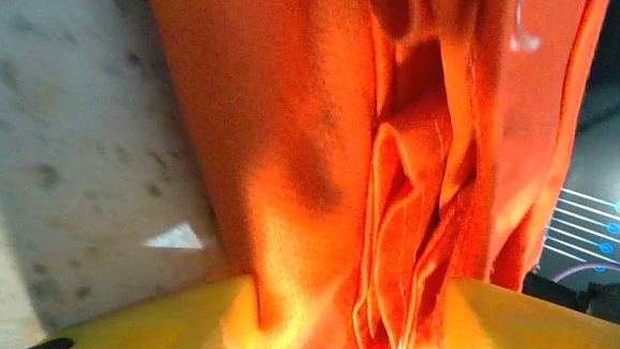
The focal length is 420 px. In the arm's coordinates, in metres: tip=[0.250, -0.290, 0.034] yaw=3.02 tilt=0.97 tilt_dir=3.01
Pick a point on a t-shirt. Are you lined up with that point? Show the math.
T-shirt: pixel (322, 103)
Spot straight below the gripper: (319, 283)
Gap right in the image ~ 0.005 m
Gap up in the image ~ 0.043 m
Image right, in the arm's axes = (cos(yaw), sin(yaw)) = (cos(3.02), sin(3.02)) = (-0.993, 0.121)
Image up, in the arm's axes = (-sin(yaw), cos(yaw)) = (-0.121, -0.993)
Move = gap right * image right + gap up * image up = 0.005 * (-0.993, 0.121) + 0.043 * (-0.121, -0.993) = (-0.010, -0.042) m
Target = tip + move = (0.250, -0.290) + (-0.010, -0.042) = (0.240, -0.332) m
Distance to move = sqrt((-0.010)**2 + (-0.042)**2) = 0.043 m
Lined up (within 0.02 m)? 0.043 >= 0.02, so no
